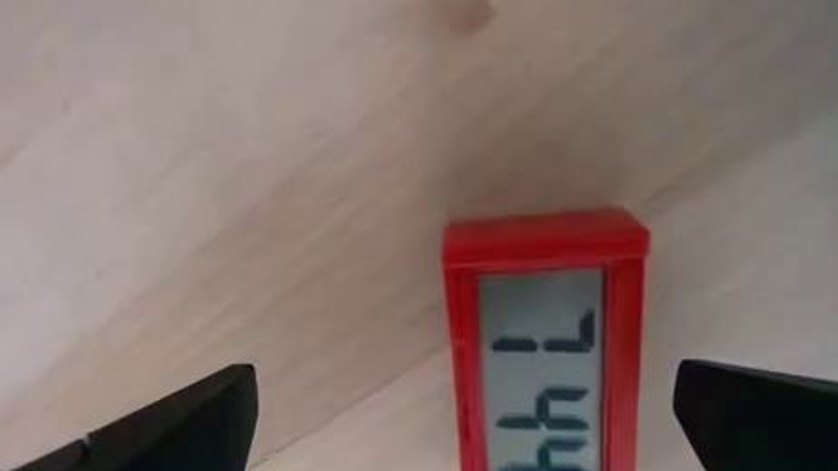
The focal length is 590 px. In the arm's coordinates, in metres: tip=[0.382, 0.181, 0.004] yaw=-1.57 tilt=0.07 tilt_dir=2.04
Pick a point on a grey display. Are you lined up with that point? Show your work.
Grey display: pixel (543, 374)
Going straight down, the gripper lands at: (475, 382)
Offset right in the picture ~ 0.013 m
Offset up in the picture ~ 0.002 m
Picture right, in the arm's axes = (cos(yaw), sin(yaw)) = (cos(-1.57), sin(-1.57)) = (0.001, -1.000)
Picture up, in the arm's axes = (-sin(yaw), cos(yaw)) = (1.000, 0.001)
Move = offset right * picture right + offset up * picture up = 0.013 * (0.001, -1.000) + 0.002 * (1.000, 0.001) = (0.002, -0.013) m
Goal = tip + move = (0.382, 0.181) + (0.002, -0.013) = (0.384, 0.168) m
Length of the move = sqrt(0.002**2 + (-0.013)**2) = 0.013 m
Lined up (within 0.02 m)? 0.013 < 0.02, so yes
